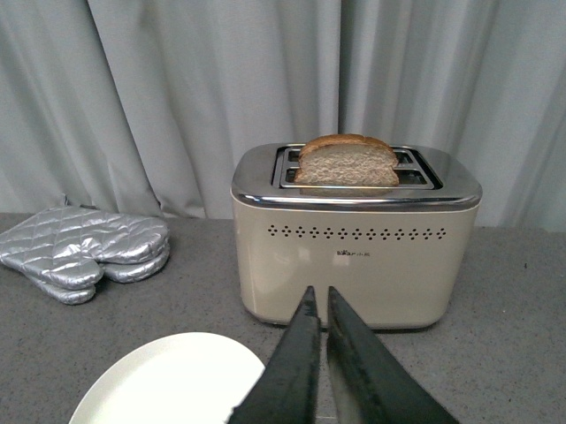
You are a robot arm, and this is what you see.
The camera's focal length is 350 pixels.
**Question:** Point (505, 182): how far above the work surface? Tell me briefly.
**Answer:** It's 0.082 m up.

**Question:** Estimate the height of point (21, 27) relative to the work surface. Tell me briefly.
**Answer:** Its height is 0.310 m.

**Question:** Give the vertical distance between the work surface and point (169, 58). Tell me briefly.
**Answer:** Its height is 0.268 m.

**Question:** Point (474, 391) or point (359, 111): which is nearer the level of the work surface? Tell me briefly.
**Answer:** It's point (474, 391).

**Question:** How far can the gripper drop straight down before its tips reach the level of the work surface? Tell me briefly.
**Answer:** The drop is 0.265 m.

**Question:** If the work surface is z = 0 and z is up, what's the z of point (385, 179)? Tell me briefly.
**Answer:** It's 0.186 m up.

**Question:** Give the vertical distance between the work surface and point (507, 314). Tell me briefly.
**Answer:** Its height is 0.000 m.

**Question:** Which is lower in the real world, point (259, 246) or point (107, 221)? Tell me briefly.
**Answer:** Point (107, 221) is lower.

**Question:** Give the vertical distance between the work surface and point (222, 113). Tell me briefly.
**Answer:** Its height is 0.186 m.

